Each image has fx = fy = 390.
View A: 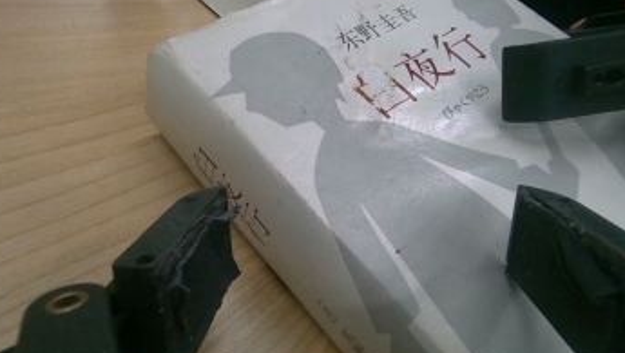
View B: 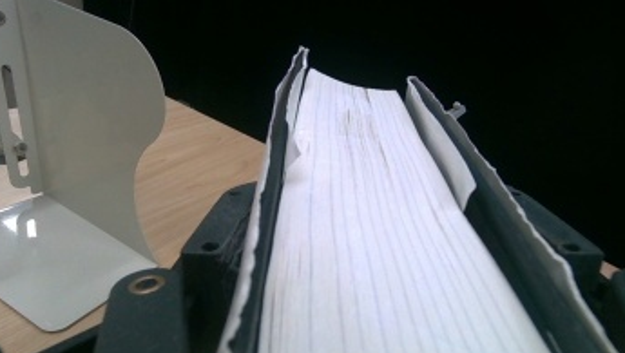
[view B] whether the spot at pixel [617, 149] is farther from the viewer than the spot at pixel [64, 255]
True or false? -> True
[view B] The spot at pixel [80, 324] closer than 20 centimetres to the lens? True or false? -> False
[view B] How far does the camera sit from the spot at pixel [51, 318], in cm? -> 25.5 centimetres
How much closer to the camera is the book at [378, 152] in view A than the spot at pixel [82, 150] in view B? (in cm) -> 18.4 centimetres
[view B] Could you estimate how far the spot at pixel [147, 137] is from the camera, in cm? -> 26.8 centimetres
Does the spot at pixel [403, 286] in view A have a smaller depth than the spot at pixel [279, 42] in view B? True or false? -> True
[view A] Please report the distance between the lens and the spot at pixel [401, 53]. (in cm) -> 14.6 centimetres
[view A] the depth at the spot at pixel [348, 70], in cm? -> 13.8 centimetres
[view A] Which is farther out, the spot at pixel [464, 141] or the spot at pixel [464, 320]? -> The spot at pixel [464, 141]
